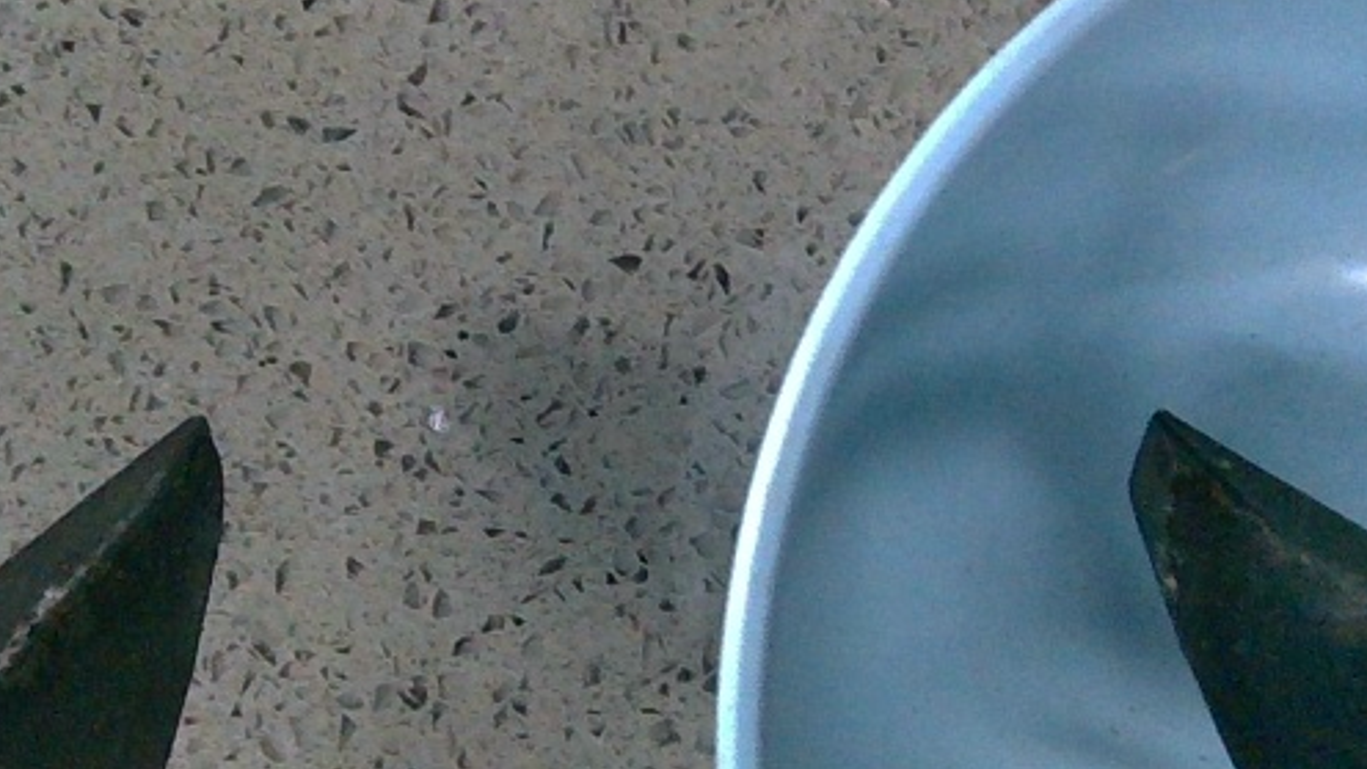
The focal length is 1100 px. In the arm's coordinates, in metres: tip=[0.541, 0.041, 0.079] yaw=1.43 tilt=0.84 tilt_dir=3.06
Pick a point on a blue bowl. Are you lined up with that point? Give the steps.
Blue bowl: at (1175, 205)
Where the gripper would land, going straight down: (645, 481)
Gap right in the picture ≈ 0.056 m
Gap up in the picture ≈ 0.027 m
Picture right, in the arm's axes = (cos(yaw), sin(yaw)) = (cos(1.43), sin(1.43)) = (0.140, 0.990)
Picture up, in the arm's axes = (-sin(yaw), cos(yaw)) = (-0.990, 0.140)
Move = gap right · picture right + gap up · picture up = 0.056 · (0.140, 0.990) + 0.027 · (-0.990, 0.140) = (-0.019, 0.059) m
Target = tip + move = (0.541, 0.041) + (-0.019, 0.059) = (0.522, 0.100) m
Distance to move = √((-0.019)² + 0.059²) = 0.062 m
Lined up (within 0.02 m)? 0.062 ≥ 0.02, so no
